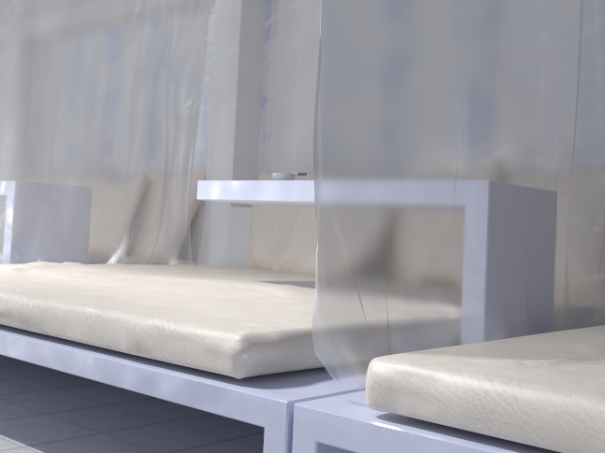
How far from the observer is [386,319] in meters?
1.62

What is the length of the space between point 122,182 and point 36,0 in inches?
37.5

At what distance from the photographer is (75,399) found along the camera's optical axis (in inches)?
108

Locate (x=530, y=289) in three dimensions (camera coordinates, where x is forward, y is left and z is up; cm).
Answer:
(221, -59, -16)

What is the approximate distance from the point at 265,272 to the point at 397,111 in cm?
211

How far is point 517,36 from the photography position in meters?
2.08

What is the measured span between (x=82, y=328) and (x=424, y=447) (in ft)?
2.95

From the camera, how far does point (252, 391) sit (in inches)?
60.4

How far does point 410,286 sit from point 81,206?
7.57ft

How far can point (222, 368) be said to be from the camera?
1.59m

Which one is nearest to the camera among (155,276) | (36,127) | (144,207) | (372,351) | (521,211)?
(372,351)

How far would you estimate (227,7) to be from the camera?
445 cm

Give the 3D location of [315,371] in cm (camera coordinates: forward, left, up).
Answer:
(180, -3, -31)

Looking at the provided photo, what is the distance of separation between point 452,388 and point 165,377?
0.63m

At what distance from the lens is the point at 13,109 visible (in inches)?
134

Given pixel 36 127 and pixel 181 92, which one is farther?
pixel 181 92

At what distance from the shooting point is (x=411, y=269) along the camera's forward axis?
1783 mm

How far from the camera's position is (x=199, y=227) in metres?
4.53

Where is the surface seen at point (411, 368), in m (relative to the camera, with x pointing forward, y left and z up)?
(1.34, -0.17, -0.22)

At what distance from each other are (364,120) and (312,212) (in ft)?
7.14

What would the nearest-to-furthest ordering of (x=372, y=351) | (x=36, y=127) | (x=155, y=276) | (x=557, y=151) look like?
1. (x=372, y=351)
2. (x=557, y=151)
3. (x=155, y=276)
4. (x=36, y=127)

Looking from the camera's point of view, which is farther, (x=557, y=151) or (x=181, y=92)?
(x=181, y=92)

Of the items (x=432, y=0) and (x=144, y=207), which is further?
(x=144, y=207)
